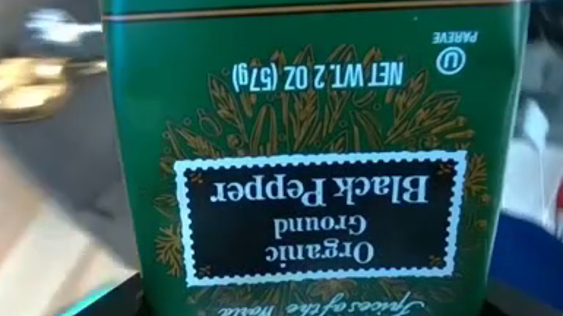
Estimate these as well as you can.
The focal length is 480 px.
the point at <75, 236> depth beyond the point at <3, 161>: 4 cm
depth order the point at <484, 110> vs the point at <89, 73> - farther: the point at <89, 73>
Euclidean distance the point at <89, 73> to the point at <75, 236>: 10 cm
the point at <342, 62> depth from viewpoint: 6 cm
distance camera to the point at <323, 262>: 7 cm
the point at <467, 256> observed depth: 7 cm
